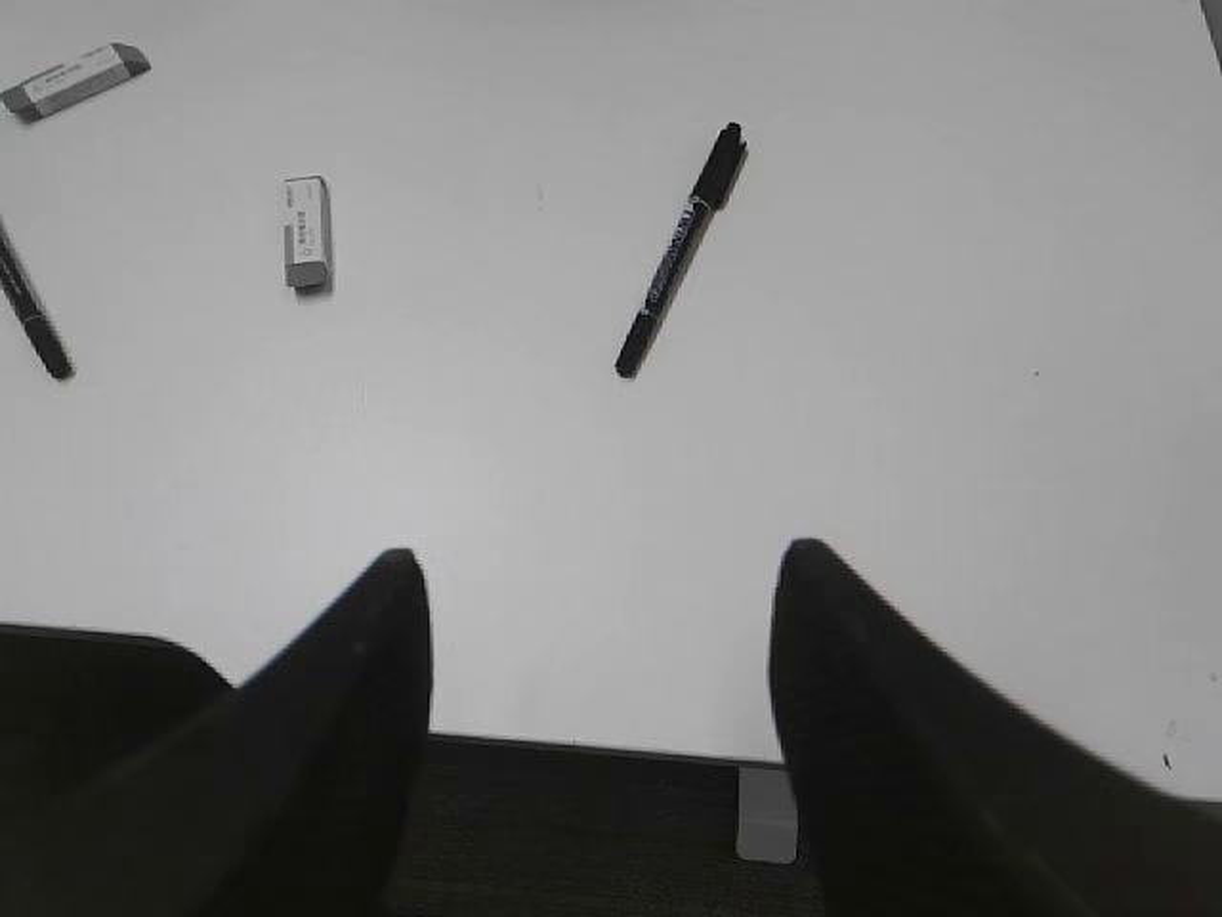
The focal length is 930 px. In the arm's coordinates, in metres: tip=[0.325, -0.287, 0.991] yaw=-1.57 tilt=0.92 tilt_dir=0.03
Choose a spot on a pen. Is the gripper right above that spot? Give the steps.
Pen: pixel (711, 190)
Going straight down, the gripper lands at: (622, 886)
Gap right in the image ≈ 0.045 m
Gap up in the image ≈ 0.242 m
Image right, in the arm's axes = (cos(yaw), sin(yaw)) = (cos(-1.57), sin(-1.57)) = (0.001, -1.000)
Image up, in the arm's axes = (-sin(yaw), cos(yaw)) = (1.000, 0.001)
Move = gap right × image right + gap up × image up = 0.045 × (0.001, -1.000) + 0.242 × (1.000, 0.001) = (0.242, -0.045) m
New position = tip + move = (0.325, -0.287) + (0.242, -0.045) = (0.567, -0.332) m
Length of the move = √(0.242² + (-0.045)²) = 0.246 m
Lined up (within 0.02 m)? 0.246 ≥ 0.02, so no
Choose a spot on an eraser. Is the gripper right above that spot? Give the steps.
Eraser: pixel (308, 209)
Going straight down, the gripper lands at: (622, 886)
Gap right in the image ≈ -0.126 m
Gap up in the image ≈ 0.232 m
Image right, in the arm's axes = (cos(yaw), sin(yaw)) = (cos(-1.57), sin(-1.57)) = (0.001, -1.000)
Image up, in the arm's axes = (-sin(yaw), cos(yaw)) = (1.000, 0.001)
Move = gap right × image right + gap up × image up = -0.126 × (0.001, -1.000) + 0.232 × (1.000, 0.001) = (0.232, 0.126) m
New position = tip + move = (0.325, -0.287) + (0.232, 0.126) = (0.557, -0.161) m
Length of the move = √(0.232² + 0.126²) = 0.264 m
Lined up (within 0.02 m)? 0.264 ≥ 0.02, so no
